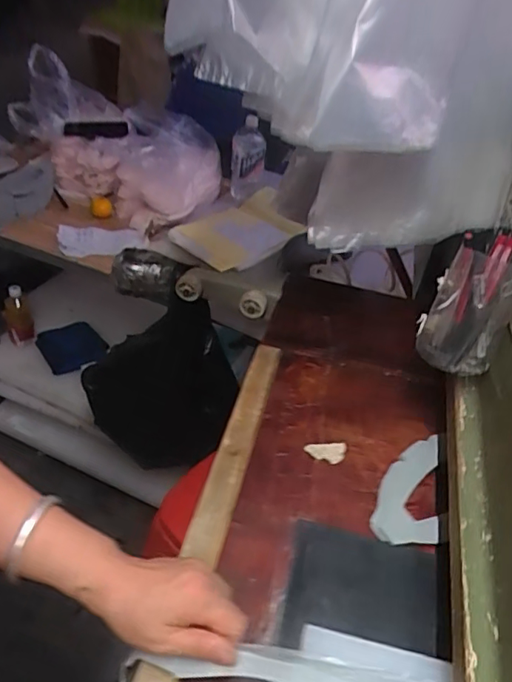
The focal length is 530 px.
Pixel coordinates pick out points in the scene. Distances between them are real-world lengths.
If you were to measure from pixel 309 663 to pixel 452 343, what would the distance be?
319 mm

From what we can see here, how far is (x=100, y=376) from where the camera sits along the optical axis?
106.8 cm

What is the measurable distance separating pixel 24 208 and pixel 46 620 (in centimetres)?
92.6

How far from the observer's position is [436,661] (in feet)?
1.36

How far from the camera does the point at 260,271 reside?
1120mm

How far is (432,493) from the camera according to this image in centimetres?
56.4

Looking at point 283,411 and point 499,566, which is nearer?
point 499,566

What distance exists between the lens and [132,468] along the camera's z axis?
139.1cm

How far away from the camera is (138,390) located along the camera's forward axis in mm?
1086

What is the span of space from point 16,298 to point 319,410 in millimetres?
1019

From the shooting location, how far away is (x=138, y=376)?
106.3cm

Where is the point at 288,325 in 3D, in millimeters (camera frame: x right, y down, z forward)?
(47, -23, 757)

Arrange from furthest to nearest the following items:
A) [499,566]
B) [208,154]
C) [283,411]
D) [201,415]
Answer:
[208,154] → [201,415] → [283,411] → [499,566]

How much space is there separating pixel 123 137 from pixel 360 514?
1000 mm

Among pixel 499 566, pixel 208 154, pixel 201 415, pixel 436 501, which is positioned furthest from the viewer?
pixel 208 154

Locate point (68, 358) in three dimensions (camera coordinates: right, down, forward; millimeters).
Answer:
(-503, 47, 1413)

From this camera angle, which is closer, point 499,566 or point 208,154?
point 499,566

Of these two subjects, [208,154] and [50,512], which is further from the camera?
[208,154]

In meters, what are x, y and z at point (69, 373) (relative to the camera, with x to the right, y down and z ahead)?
(-0.496, 0.087, 1.400)

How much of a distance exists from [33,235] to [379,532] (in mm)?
980

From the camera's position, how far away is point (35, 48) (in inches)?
47.58

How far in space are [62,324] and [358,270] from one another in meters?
0.85

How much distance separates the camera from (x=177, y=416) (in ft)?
3.61
